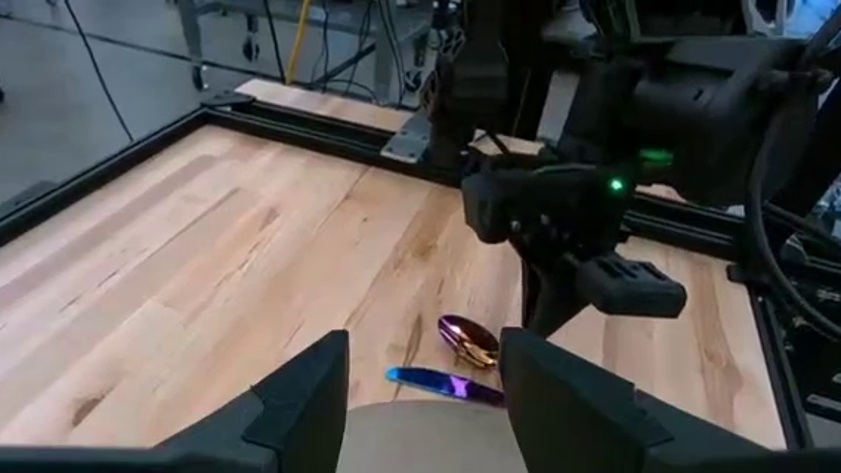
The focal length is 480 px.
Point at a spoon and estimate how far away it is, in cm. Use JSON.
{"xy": [475, 345], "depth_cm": 41.3}
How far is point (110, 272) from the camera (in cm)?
46.6
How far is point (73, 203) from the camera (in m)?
0.55
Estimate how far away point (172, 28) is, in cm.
357.5
